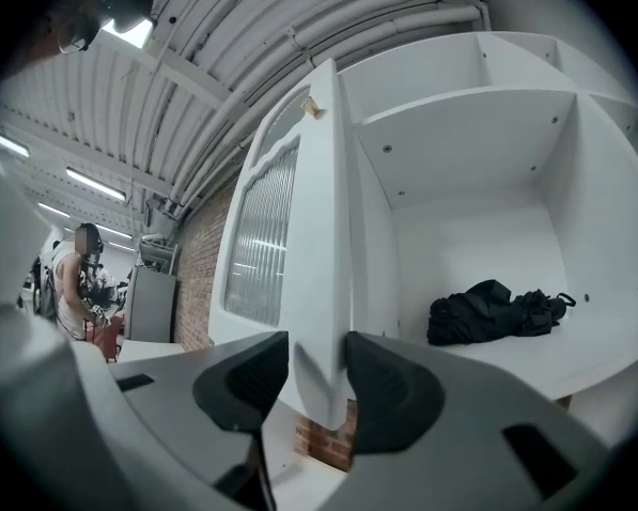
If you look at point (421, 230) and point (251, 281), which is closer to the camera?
point (251, 281)

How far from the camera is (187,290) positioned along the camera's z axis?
1.42 metres

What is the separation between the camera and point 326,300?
0.11 meters

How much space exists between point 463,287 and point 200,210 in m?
2.64

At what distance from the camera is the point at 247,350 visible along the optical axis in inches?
2.67

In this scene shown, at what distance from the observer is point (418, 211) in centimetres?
33.5

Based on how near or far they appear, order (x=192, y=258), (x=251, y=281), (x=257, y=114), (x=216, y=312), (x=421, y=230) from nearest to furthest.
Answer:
(x=251, y=281)
(x=216, y=312)
(x=421, y=230)
(x=257, y=114)
(x=192, y=258)

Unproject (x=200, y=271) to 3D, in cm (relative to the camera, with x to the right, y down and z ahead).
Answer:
(-108.1, 14.4, 127.9)

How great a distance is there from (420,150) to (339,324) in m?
0.29

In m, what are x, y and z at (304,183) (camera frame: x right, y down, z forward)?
(-0.014, -0.066, 0.140)

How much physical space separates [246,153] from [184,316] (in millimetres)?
1751

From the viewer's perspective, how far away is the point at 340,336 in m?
0.10

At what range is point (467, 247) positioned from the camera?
0.850ft

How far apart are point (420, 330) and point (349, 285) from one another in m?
0.26

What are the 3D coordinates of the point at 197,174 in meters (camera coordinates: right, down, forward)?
(-1.322, -0.877, 1.400)

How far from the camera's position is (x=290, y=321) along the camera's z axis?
0.12 metres

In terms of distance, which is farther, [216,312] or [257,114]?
[257,114]

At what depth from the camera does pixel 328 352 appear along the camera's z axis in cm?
10.0

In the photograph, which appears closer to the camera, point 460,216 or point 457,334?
point 457,334

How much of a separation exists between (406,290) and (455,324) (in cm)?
12.4

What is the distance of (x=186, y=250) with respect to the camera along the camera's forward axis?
184.5 cm

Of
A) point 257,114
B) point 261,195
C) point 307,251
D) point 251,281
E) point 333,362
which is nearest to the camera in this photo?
point 333,362

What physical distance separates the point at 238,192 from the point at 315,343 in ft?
1.13
